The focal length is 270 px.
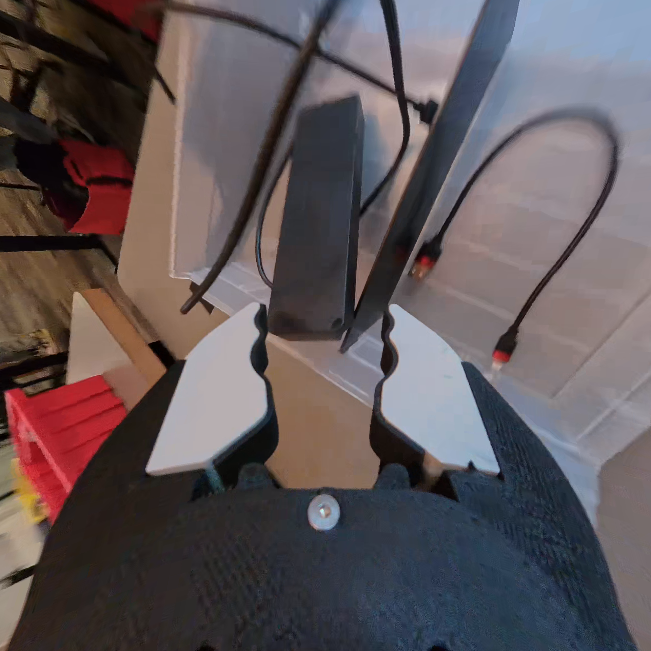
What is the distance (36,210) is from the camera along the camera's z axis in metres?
2.244

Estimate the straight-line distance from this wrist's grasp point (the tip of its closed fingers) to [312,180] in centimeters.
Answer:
8.8

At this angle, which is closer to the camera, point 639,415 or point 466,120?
point 639,415

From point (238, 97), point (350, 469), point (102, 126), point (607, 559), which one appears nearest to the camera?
point (238, 97)

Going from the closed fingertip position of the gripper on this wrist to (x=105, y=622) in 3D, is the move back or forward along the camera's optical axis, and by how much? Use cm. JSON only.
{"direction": "back", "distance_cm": 10.6}

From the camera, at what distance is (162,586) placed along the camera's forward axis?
1.62 inches

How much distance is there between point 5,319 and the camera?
3.638 meters

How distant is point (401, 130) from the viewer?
0.640 feet

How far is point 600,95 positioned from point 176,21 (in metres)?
0.359

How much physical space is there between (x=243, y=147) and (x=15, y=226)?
3787 millimetres

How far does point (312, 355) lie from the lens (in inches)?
6.53

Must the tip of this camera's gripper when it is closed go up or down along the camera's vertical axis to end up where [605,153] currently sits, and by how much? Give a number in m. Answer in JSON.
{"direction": "up", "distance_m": 0.085}

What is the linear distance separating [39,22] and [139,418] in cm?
278.1

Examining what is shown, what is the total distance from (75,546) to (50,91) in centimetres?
275.4

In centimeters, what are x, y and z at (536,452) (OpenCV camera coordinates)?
(5.0, 3.0, 6.4)

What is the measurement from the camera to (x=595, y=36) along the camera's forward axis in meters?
0.142

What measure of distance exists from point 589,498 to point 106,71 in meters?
2.046

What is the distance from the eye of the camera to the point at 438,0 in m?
0.169

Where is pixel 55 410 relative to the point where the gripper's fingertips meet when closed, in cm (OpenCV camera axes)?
(-38.5, 13.0, 24.6)

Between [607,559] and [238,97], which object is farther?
[607,559]

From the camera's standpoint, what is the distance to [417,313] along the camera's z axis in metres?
0.222

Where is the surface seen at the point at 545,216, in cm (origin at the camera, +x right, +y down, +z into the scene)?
(13.5, -6.7, 16.8)

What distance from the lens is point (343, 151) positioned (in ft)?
0.559

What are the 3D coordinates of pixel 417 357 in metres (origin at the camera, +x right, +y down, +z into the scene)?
(0.031, 0.011, 0.093)

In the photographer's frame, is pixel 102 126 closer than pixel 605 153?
No

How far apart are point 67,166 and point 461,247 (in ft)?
6.097

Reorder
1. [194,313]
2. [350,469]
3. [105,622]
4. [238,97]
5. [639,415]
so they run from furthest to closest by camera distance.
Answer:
[194,313]
[350,469]
[238,97]
[639,415]
[105,622]
